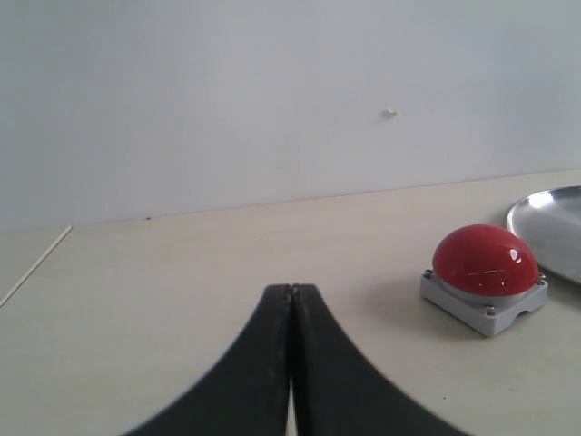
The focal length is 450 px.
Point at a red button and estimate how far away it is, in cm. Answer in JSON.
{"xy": [481, 259], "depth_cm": 40.1}
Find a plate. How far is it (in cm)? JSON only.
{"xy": [546, 218], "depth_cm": 57.5}
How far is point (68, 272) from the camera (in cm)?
59.4
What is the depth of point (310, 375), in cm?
7.5
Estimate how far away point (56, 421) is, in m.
0.371
